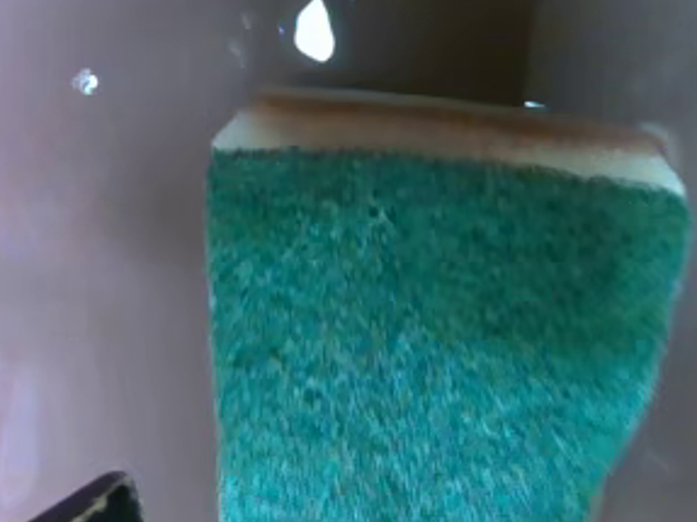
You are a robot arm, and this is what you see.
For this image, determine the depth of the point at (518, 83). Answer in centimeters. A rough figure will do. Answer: Roughly 11 cm from the viewpoint.
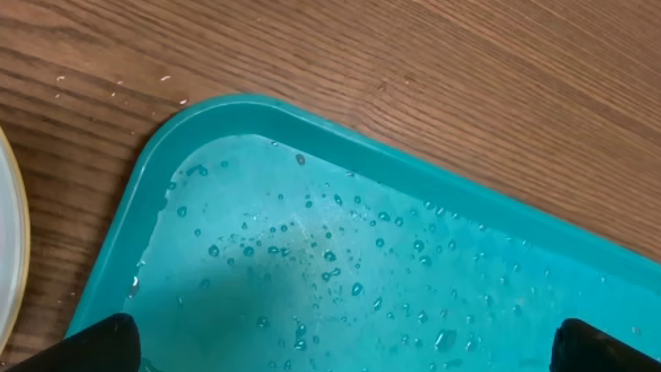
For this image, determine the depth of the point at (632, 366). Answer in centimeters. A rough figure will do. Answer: Roughly 7 cm from the viewpoint.
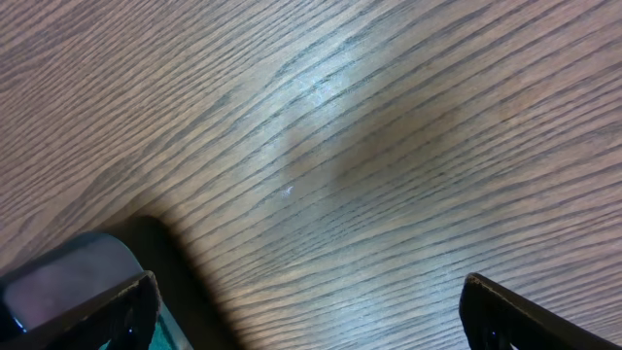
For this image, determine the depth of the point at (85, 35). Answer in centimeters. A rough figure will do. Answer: Roughly 20 cm from the viewpoint.
